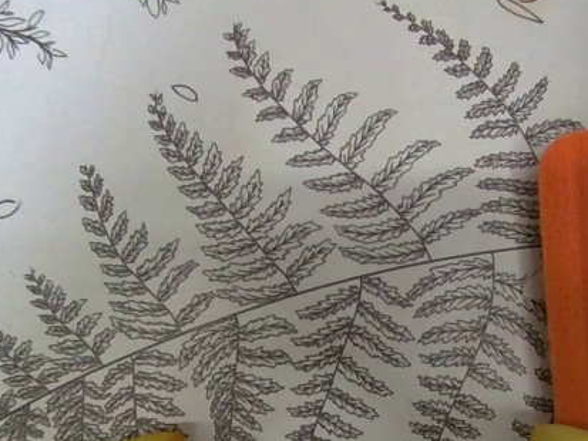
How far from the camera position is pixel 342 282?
9.9 centimetres

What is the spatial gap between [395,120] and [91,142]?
2.20 inches

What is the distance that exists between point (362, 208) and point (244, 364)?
3.5 cm

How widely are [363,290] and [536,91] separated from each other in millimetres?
50

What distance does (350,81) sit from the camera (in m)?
0.105

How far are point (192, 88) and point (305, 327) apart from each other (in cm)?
4.9

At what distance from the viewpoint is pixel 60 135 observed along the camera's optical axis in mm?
106

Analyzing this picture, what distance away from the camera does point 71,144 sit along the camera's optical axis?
0.106 metres

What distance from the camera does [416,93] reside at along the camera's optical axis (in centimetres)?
10.4

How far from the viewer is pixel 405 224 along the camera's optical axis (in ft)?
0.329

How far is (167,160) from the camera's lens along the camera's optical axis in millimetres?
105

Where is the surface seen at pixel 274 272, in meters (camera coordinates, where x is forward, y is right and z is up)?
(0.100, -0.003, -0.009)

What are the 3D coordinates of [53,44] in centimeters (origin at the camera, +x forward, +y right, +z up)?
(10.9, -4.4, 3.2)

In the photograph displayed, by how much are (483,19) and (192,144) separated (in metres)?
0.060

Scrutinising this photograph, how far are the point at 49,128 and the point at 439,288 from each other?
0.252ft

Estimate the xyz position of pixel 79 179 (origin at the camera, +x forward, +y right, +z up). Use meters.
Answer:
(0.105, -0.039, 0.007)

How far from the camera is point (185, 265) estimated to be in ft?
0.332

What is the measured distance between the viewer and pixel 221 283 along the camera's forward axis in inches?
3.95
